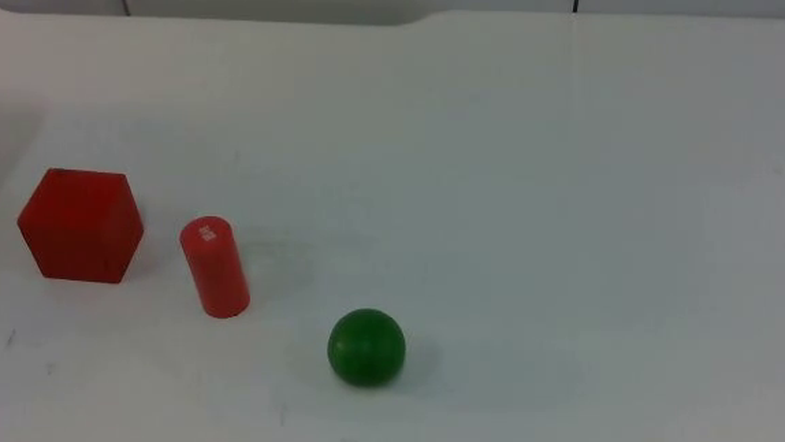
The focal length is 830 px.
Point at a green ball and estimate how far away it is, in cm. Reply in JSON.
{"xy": [367, 346], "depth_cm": 44.7}
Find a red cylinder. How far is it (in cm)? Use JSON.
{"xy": [216, 267], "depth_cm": 47.1}
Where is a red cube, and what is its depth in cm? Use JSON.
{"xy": [82, 226], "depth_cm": 48.8}
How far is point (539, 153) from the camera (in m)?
0.607
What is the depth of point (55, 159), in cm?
60.3
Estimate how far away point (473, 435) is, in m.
0.450
